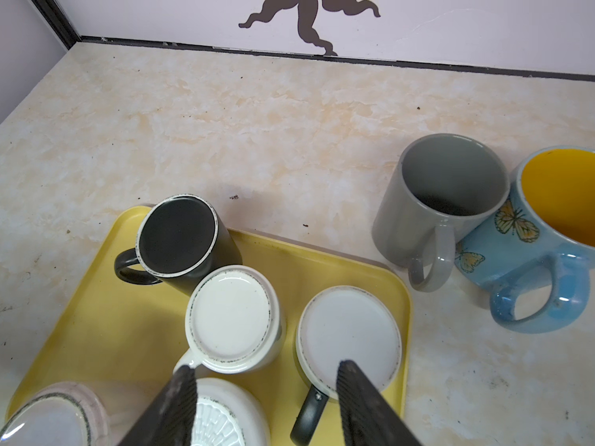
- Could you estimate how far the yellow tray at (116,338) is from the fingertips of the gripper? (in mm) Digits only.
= 284
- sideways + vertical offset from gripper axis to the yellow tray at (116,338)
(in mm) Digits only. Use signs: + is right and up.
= (-170, -162)
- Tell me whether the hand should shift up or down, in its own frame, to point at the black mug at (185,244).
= down
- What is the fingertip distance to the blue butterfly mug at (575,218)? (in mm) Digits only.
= 315
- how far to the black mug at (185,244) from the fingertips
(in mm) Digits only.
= 166
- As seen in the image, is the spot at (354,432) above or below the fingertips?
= below
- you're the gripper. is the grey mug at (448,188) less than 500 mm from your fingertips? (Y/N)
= Y
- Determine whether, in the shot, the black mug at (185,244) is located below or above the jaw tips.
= above
